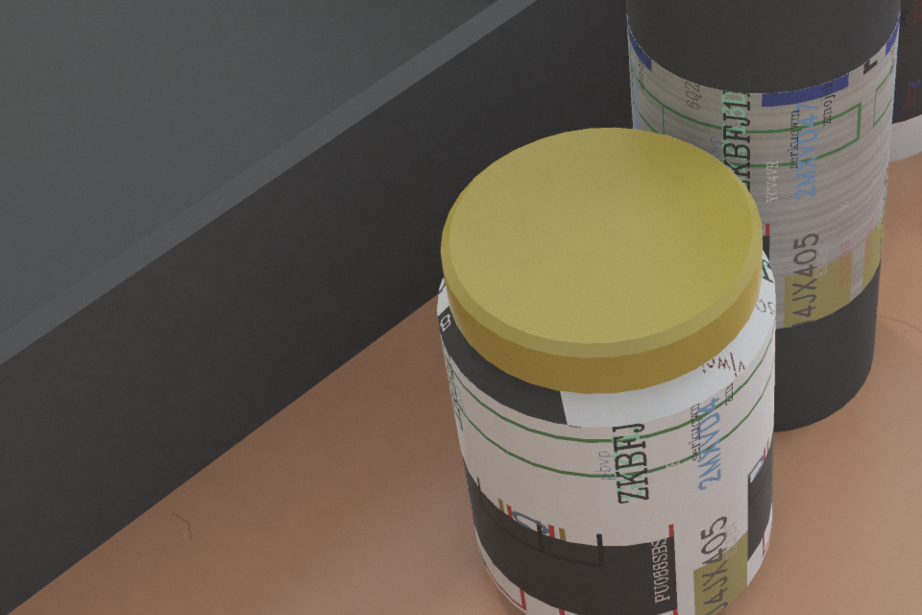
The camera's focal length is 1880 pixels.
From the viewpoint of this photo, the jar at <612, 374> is 14.7 inches away.
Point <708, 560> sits 16.7 inches from the camera.
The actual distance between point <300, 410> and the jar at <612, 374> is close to 6.0 inches.
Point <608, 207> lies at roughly 15.5 inches from the camera.
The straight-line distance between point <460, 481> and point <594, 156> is 4.5 inches.
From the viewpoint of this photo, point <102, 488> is 18.6 inches away.
